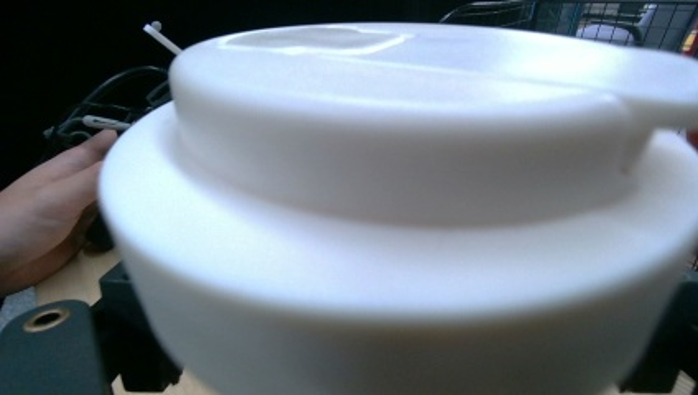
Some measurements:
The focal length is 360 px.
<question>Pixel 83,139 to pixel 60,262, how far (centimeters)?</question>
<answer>9.8</answer>
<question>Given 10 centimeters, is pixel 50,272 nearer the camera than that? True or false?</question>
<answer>false</answer>
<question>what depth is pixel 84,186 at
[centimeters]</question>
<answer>23.7</answer>
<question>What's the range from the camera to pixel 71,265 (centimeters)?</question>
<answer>27.5</answer>
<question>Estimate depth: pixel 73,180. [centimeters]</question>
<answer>23.6</answer>
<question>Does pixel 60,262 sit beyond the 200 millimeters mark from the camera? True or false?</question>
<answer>true</answer>
